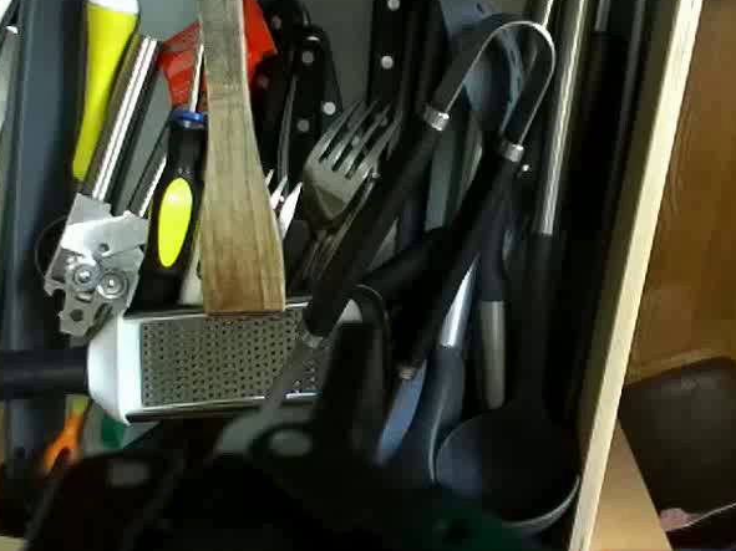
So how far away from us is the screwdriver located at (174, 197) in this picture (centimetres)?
52.4 cm.
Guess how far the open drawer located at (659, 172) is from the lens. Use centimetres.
46.2 cm.
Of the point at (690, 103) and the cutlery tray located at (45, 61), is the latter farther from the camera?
No.
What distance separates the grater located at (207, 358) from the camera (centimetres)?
54.7 cm.
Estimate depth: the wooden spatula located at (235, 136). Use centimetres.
52.2 cm.
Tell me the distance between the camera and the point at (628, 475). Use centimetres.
63.1 cm.
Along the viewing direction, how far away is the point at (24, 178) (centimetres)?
54.7 cm.
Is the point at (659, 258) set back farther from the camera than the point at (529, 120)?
Yes.
